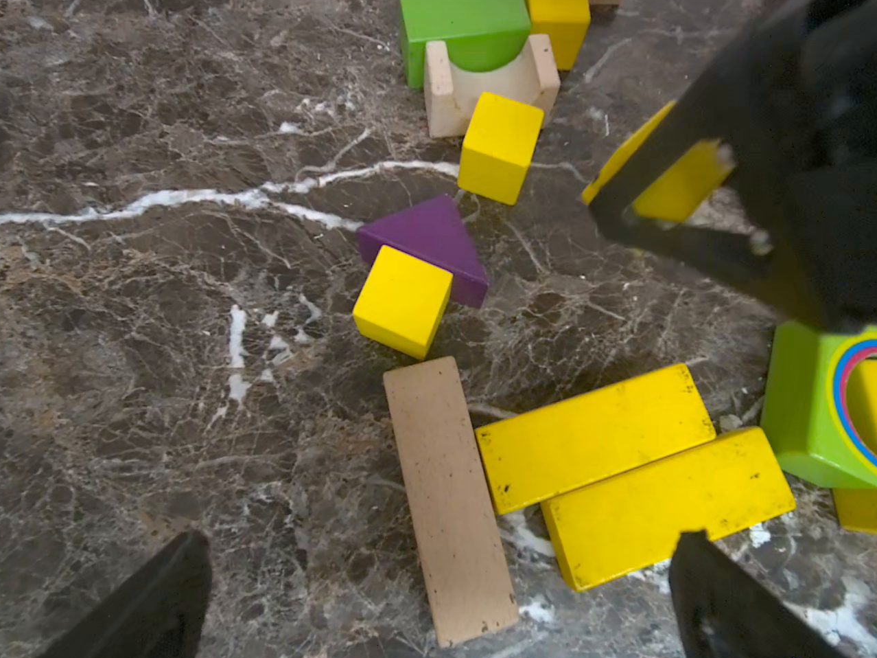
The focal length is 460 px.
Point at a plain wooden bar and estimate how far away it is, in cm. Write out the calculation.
Position in the image: (447, 499)
Endpoints: (409, 510), (489, 492)
Size in pixels = √((489 − 409)² + (510 − 492)²) = 82 px
Physical size ≈ 2.9 cm
Depth = focal length × physical size ÷ size in pixels = 460 × 2.9 ÷ 82 = 16.3 cm
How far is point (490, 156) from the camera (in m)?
0.20
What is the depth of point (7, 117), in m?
0.23
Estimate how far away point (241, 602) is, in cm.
16.7
